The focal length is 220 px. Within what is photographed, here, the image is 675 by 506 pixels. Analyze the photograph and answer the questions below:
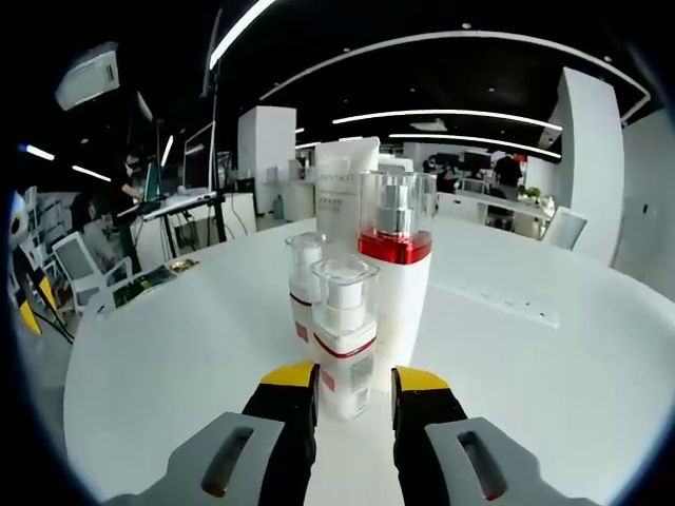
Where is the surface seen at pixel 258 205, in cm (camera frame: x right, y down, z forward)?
(-186.7, -119.5, 410.7)

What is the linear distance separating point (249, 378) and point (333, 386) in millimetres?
100

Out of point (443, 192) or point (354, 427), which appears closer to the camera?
point (354, 427)

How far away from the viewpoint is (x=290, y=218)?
3.73 meters

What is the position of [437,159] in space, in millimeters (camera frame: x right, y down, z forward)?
(2083, -2555, 4737)

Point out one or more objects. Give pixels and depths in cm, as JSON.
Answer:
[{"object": "small pump bottle", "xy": [344, 338], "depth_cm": 9.8}, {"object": "white tube", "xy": [346, 183], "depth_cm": 13.4}, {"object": "tall red-collared bottle", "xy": [392, 285], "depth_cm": 11.4}]

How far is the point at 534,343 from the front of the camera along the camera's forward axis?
189 mm

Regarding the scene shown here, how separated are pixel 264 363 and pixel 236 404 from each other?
0.05 m

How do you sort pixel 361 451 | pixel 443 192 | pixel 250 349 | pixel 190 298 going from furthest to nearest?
pixel 443 192
pixel 190 298
pixel 250 349
pixel 361 451

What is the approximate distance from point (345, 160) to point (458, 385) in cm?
20.1

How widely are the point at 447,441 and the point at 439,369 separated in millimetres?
149

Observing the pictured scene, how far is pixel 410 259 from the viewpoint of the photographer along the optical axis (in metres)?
0.11

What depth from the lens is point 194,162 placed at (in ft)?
2.01

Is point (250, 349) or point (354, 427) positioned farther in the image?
point (250, 349)

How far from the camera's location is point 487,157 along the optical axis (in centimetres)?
350.9

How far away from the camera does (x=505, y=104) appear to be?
2556 millimetres

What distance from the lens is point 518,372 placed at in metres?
0.16

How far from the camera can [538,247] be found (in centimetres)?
54.7
